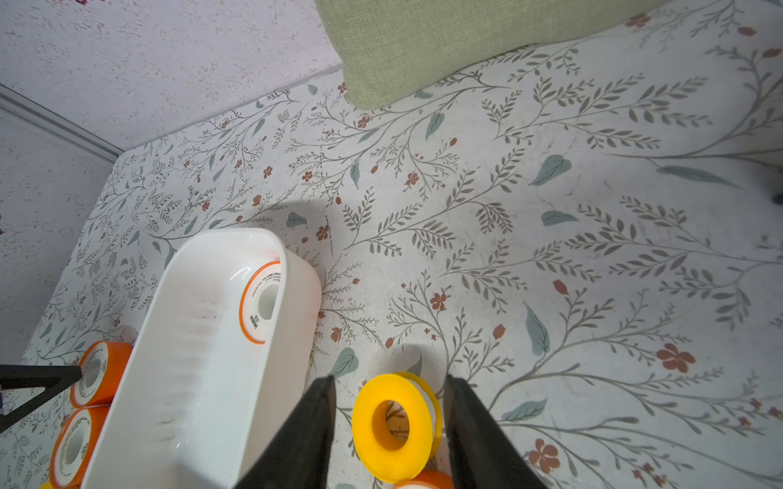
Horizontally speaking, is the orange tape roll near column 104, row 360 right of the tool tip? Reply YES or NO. NO.
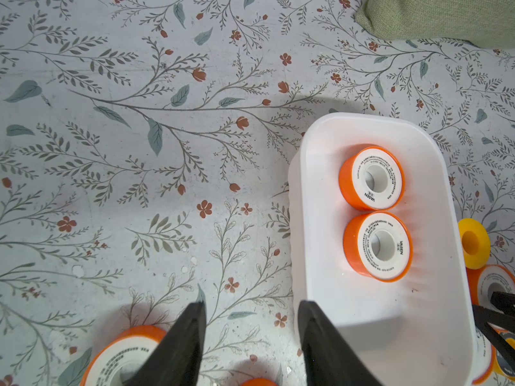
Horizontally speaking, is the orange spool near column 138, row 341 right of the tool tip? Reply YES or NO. NO.
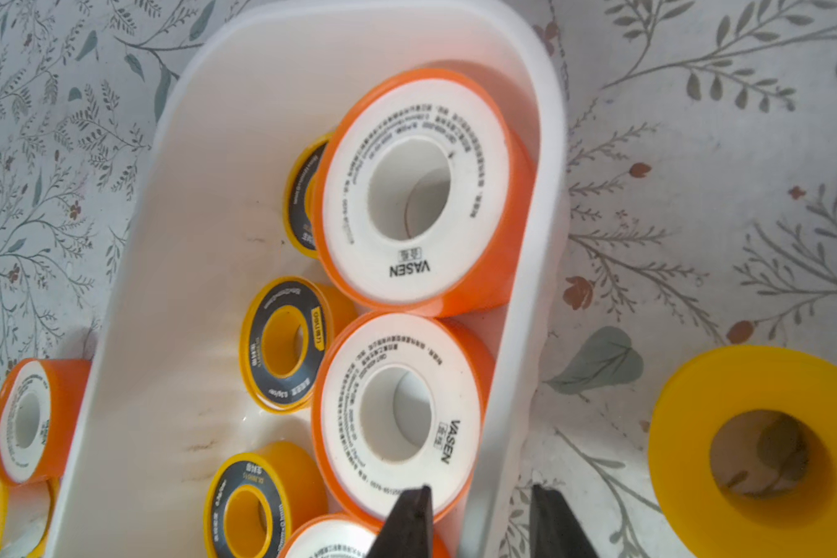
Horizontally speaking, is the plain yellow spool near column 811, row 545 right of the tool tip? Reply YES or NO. YES.
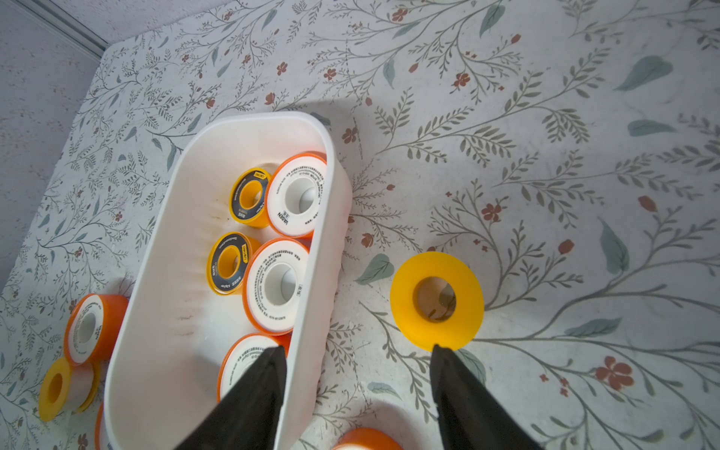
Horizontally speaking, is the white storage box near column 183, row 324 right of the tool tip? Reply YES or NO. NO.
